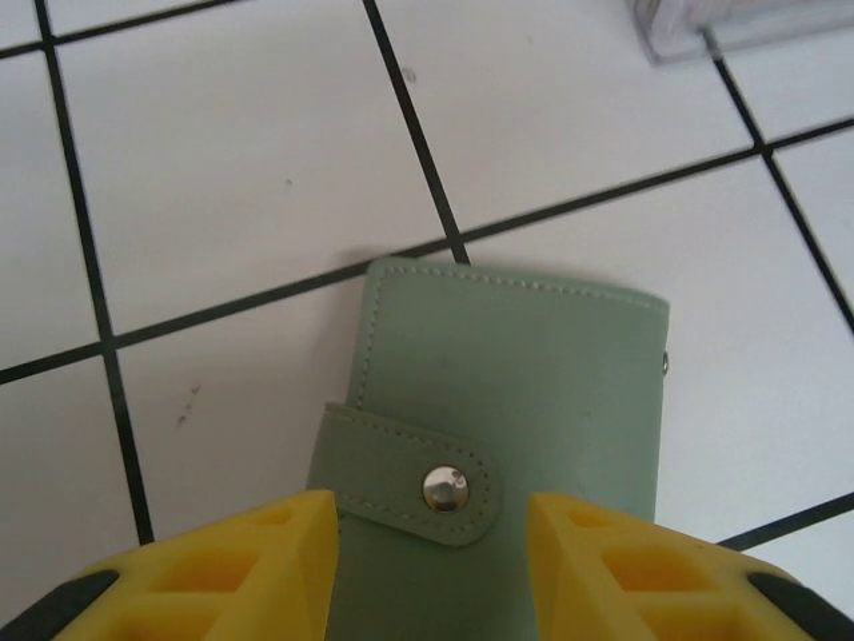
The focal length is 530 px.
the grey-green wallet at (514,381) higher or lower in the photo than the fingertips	higher
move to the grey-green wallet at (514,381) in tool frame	2.0 cm right; 0.4 cm up; 3.8 cm forward
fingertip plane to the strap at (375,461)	2.3 cm
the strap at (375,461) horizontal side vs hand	left
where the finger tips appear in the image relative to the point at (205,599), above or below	above
